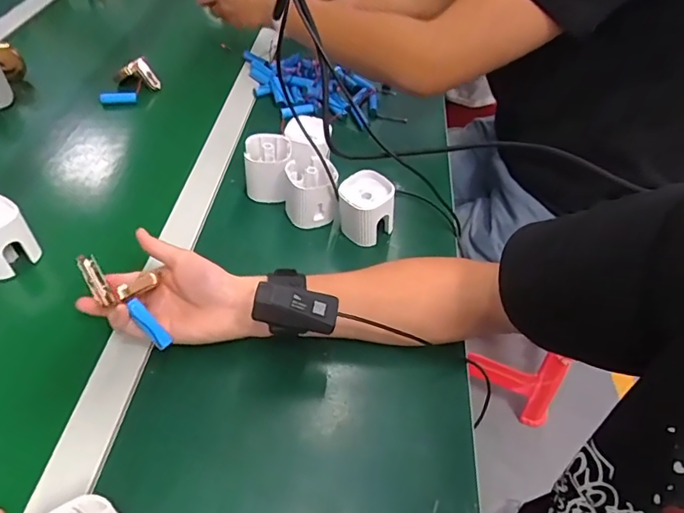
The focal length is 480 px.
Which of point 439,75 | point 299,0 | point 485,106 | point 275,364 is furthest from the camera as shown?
point 485,106

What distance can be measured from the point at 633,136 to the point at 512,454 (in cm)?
89.8

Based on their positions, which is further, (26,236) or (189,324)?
(26,236)

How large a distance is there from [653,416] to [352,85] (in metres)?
0.661

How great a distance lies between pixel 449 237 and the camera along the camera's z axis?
0.596 metres

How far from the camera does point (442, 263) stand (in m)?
0.460

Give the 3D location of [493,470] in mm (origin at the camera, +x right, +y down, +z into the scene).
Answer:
(413, 584, 1322)

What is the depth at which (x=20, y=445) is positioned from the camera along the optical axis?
554 mm

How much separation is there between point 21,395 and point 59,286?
143mm

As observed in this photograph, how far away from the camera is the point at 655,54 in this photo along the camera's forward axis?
0.658 metres

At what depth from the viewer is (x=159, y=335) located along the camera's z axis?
0.419 meters

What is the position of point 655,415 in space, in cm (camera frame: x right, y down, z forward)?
(18.0, 9.1, 27.9)

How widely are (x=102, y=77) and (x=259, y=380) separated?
161.0cm

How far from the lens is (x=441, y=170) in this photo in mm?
623

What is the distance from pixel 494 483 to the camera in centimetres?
132.8

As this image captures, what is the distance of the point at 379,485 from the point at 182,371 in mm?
197

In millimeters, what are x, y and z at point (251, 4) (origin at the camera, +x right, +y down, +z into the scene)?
(-138, -382, 734)

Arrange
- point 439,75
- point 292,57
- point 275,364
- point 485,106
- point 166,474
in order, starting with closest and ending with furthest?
point 166,474, point 275,364, point 439,75, point 292,57, point 485,106

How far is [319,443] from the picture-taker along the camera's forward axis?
41.4 cm

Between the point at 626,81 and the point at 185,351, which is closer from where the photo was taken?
the point at 185,351

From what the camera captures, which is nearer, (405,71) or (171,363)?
(171,363)

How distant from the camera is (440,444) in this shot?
41.2 centimetres

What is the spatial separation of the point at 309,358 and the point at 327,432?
2.86 inches
